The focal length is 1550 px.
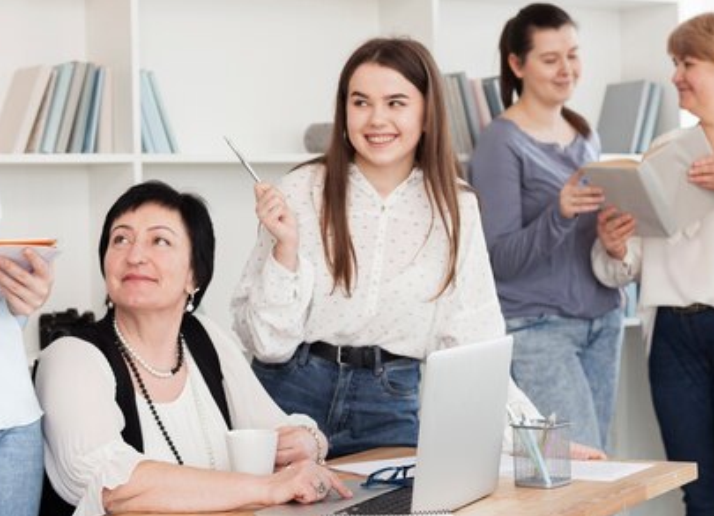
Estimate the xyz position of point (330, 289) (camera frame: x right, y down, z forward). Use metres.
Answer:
(-0.05, 0.06, 2.95)

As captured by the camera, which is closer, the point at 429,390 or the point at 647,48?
the point at 429,390

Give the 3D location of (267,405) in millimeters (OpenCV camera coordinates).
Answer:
(-156, 257, 2696)

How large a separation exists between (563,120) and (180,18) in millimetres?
1043

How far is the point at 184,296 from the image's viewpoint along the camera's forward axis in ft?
8.69

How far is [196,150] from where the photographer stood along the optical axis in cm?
405

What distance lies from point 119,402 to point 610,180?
161 cm

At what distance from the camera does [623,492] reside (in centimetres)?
243

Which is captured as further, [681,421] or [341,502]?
[681,421]

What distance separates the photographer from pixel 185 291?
8.71 feet

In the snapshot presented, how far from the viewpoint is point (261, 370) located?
3.05m

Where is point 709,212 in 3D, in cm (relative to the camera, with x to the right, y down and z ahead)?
(86, -11, 383)

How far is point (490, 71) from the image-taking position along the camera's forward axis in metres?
4.60

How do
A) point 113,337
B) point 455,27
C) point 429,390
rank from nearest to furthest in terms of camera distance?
point 429,390, point 113,337, point 455,27

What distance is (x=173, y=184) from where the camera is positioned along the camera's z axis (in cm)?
404

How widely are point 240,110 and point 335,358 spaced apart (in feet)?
4.46

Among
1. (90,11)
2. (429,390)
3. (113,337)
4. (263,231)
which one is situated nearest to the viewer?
(429,390)

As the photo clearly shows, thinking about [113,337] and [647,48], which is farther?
[647,48]

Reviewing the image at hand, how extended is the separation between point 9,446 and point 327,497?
1.56 ft

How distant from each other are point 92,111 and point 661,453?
7.01 ft

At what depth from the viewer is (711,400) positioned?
3952 mm

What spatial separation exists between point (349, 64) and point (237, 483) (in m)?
1.06

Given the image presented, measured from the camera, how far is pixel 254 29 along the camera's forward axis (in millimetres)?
4167
